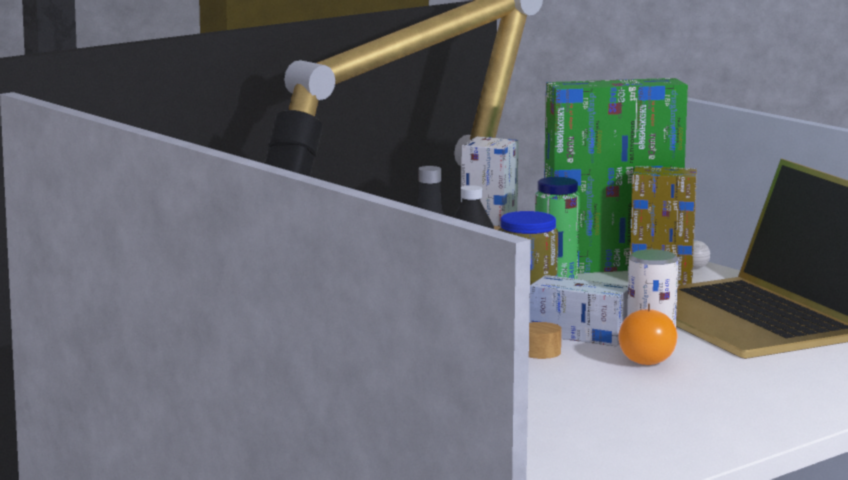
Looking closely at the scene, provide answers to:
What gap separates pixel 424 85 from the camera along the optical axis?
343.7 centimetres

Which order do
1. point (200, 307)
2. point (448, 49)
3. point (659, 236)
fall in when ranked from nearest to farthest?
point (200, 307), point (659, 236), point (448, 49)

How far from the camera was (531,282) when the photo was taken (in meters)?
2.955

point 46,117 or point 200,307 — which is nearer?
point 200,307

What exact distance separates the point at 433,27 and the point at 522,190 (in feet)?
10.490

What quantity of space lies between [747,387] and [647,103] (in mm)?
614

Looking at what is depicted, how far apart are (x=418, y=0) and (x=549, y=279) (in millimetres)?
2253

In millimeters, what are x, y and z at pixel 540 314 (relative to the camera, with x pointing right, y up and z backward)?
(159, -102, -2834)

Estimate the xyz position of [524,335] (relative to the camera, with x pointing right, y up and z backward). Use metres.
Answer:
(0.101, -0.096, -2.075)

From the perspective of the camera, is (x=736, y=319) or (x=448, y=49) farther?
(x=448, y=49)

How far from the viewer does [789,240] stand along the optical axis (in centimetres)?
301.3

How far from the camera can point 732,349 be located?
9.070 feet

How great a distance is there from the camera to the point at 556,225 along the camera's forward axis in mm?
3054

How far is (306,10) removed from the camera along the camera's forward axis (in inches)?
188.90

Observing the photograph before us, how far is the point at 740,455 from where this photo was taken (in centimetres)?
240.0

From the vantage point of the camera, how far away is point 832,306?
2899 mm

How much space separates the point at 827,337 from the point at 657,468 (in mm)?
540

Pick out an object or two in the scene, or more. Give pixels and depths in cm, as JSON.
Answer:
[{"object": "cylinder", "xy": [544, 340], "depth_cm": 273.9}, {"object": "laptop", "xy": [781, 274], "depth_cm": 300.9}]
